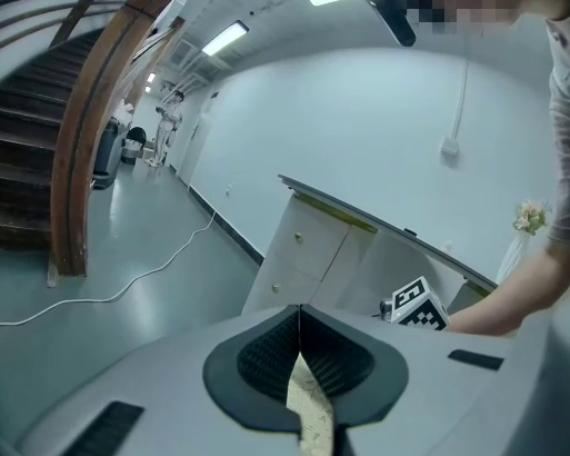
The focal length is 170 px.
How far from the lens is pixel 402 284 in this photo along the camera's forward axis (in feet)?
2.473

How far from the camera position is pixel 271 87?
5.158 ft

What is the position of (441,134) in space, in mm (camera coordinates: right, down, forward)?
(891, -546, 654)

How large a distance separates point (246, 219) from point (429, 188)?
1.450 meters

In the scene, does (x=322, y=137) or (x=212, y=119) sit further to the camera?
(x=212, y=119)

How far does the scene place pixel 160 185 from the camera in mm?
2213

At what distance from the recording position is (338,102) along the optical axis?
3.507 feet

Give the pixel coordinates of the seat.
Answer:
(311,416)

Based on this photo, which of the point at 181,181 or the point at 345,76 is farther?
the point at 181,181

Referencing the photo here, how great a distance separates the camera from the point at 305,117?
4.095 ft

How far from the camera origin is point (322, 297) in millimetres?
592

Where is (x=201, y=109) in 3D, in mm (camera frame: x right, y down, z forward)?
(-1755, -2421, 2872)

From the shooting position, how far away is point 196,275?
994 millimetres

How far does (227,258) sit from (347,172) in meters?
1.105

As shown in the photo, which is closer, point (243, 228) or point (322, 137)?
point (322, 137)

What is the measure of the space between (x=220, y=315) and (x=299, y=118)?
5.073 feet

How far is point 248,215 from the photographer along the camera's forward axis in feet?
5.135

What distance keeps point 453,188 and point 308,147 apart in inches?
39.67
